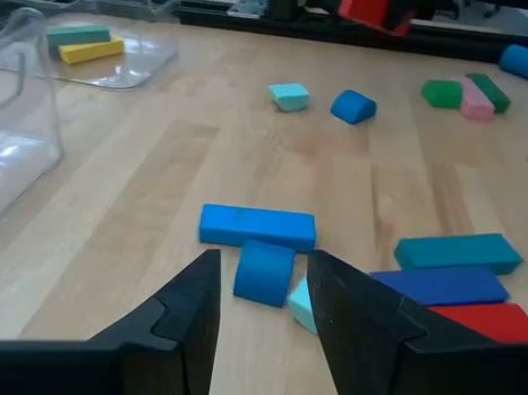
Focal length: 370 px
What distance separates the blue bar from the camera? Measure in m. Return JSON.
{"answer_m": 0.237}
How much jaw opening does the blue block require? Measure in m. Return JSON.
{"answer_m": 0.032}
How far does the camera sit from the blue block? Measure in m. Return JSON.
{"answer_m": 0.206}
